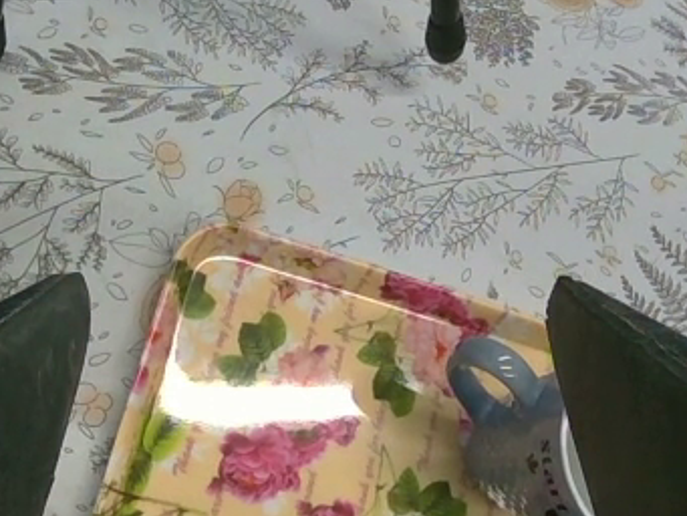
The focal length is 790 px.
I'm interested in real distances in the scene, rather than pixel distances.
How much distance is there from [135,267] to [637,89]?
29.6cm

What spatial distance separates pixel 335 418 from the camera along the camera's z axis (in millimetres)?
337

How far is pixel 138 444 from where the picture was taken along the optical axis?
308 millimetres

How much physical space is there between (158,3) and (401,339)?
191mm

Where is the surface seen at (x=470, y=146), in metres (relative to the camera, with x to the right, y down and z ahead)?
(0.064, -0.057, 0.398)

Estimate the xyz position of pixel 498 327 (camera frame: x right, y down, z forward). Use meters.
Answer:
(0.071, 0.032, 0.370)

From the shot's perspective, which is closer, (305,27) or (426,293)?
(426,293)

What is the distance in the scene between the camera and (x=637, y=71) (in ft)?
1.471

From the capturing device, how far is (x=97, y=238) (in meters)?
0.326

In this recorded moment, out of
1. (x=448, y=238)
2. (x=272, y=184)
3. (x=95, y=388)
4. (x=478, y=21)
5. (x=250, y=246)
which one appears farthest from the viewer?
(x=478, y=21)

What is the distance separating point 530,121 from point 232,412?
216mm

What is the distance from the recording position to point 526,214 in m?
0.400

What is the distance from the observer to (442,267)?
1.236 feet

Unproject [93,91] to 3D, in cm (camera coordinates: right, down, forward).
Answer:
(-10.9, -7.3, 33.9)

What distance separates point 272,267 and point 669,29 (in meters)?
0.293

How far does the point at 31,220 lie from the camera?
0.318m

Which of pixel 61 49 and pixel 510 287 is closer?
pixel 61 49

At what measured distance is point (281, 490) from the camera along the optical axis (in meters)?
0.323

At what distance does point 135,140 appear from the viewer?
0.341 meters

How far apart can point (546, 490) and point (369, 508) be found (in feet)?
0.274

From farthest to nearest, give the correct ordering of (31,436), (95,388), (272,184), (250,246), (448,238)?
(448,238) > (272,184) > (250,246) > (95,388) > (31,436)

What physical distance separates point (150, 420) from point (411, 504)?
0.376 feet
